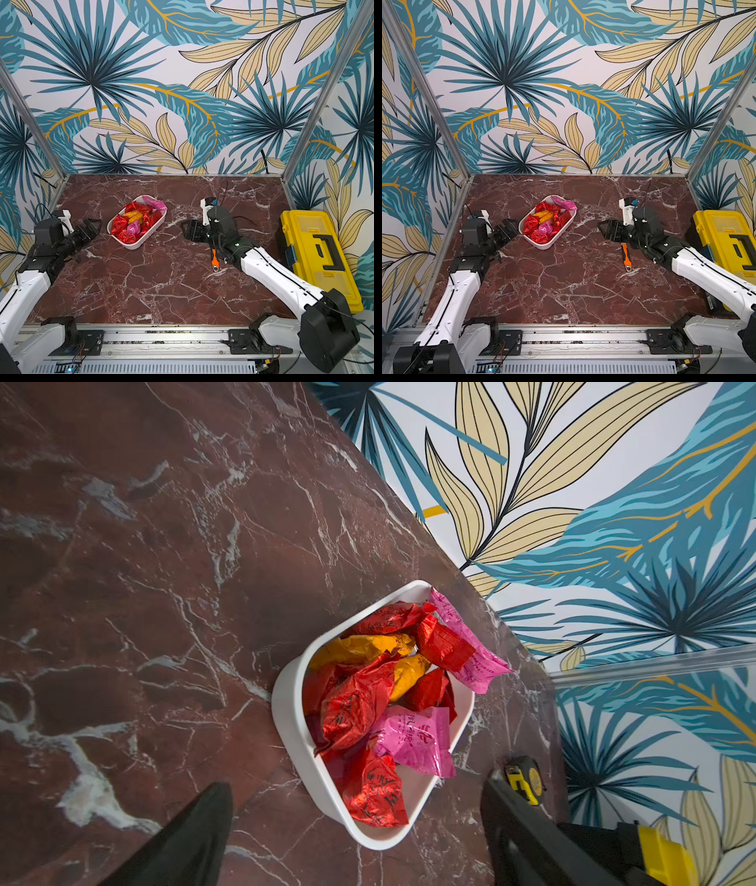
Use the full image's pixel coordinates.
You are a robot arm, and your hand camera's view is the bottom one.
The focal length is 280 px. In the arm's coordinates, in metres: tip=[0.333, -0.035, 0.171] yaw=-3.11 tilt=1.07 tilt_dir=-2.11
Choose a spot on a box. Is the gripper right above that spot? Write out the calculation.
Box: pixel (289, 705)
Going straight down, the gripper lands at: (203, 769)
Offset right in the image ≈ 0.030 m
Offset up in the image ≈ 0.039 m
Image right, in the arm's axes = (cos(yaw), sin(yaw)) = (cos(-3.11), sin(-3.11)) = (-1.000, -0.032)
Image up, in the arm's axes = (-sin(yaw), cos(yaw)) = (0.032, -1.000)
Move = offset right * image right + offset up * image up = 0.030 * (-1.000, -0.032) + 0.039 * (0.032, -1.000) = (-0.029, -0.040) m
Goal = tip + move = (0.333, -0.035) + (-0.029, -0.040) = (0.304, -0.075) m
Distance to move = sqrt((-0.029)^2 + (-0.040)^2) = 0.049 m
Lined up (within 0.02 m)? 0.049 >= 0.02, so no
